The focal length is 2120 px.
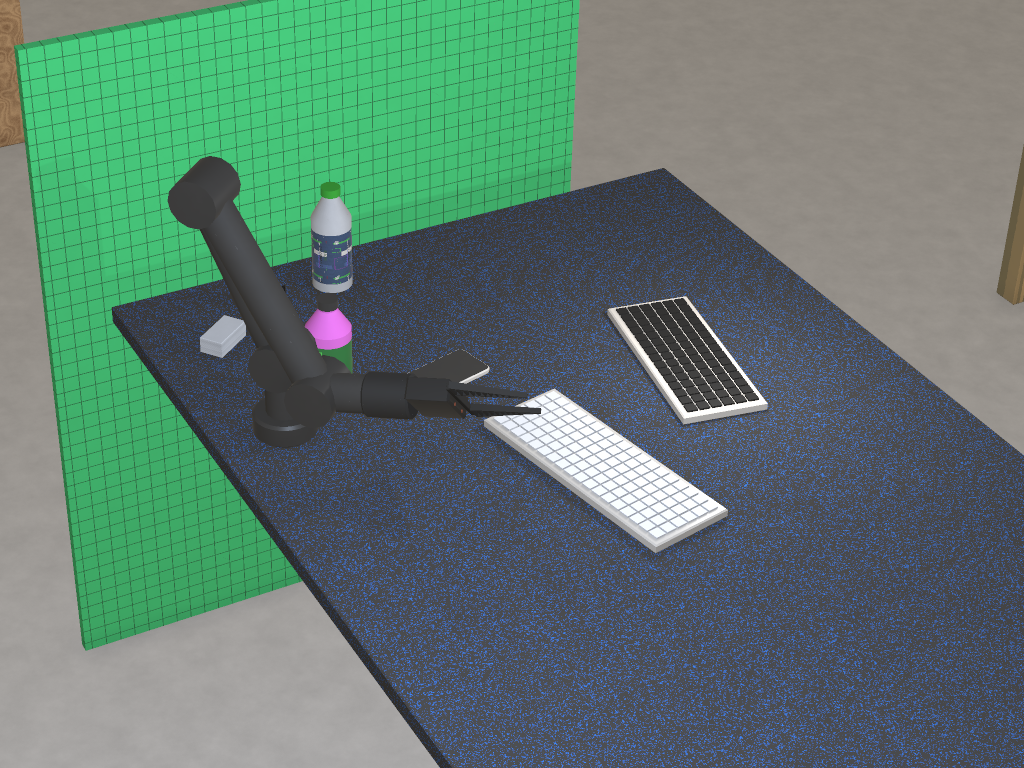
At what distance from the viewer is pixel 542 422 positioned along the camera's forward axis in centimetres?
297.2

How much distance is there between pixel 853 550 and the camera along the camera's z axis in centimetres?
278.2

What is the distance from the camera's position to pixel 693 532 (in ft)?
9.178

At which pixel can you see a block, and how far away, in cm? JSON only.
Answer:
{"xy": [222, 336], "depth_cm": 311.4}

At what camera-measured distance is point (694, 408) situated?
301.1cm

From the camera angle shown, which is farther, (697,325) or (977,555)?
(697,325)

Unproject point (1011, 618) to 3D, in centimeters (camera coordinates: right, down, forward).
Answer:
(63.0, 29.6, 267.7)

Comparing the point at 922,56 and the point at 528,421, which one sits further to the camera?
the point at 922,56

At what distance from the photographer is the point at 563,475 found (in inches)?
113.24

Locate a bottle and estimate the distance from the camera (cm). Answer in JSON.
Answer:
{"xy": [331, 241], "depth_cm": 321.9}

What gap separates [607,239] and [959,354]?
5.632 feet

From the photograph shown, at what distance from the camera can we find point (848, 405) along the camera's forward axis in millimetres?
3058

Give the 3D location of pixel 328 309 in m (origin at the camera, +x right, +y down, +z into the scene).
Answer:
(-0.256, -0.104, 2.955)

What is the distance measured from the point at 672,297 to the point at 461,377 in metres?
0.406

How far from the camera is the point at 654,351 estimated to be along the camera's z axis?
3.130 m

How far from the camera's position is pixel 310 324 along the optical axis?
297.4 centimetres

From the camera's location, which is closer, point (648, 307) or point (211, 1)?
point (648, 307)

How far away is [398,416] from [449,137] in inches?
41.75

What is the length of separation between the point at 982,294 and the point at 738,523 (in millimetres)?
2473
